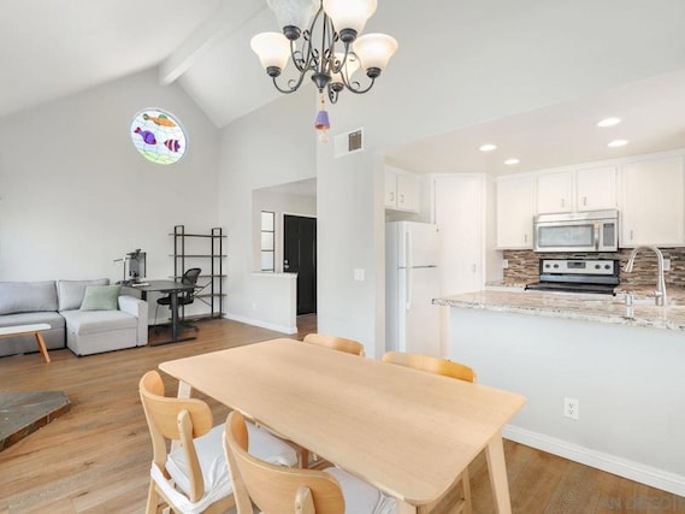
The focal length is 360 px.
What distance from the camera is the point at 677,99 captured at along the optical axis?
7.49 ft

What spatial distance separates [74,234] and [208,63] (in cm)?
336

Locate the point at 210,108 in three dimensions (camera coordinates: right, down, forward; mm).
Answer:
(-2464, -2742, 6578)

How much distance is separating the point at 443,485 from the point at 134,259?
606 cm

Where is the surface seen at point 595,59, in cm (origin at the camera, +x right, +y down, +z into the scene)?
(148, -116, 219)

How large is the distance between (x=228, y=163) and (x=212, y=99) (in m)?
1.12

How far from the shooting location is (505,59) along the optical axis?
250 centimetres

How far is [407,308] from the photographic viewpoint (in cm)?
357

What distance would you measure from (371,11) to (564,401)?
95.8 inches

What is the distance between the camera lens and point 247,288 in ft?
20.7

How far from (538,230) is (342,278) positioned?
2.31 m

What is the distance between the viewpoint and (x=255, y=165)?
6.09 metres

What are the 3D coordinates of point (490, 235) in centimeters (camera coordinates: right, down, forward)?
(173, -25, 432)

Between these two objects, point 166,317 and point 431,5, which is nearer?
point 431,5

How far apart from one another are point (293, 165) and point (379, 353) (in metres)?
3.30

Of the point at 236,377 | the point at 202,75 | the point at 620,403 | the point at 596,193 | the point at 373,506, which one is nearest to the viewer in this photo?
the point at 373,506

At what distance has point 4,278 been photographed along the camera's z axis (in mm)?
4720

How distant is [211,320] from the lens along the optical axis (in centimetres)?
643

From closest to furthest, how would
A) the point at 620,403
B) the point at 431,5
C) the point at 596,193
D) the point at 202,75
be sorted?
the point at 620,403 < the point at 431,5 < the point at 596,193 < the point at 202,75

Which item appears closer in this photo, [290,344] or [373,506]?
[373,506]

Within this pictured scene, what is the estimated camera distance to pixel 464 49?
2697 mm

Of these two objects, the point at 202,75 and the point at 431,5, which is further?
the point at 202,75

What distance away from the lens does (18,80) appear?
12.7 feet
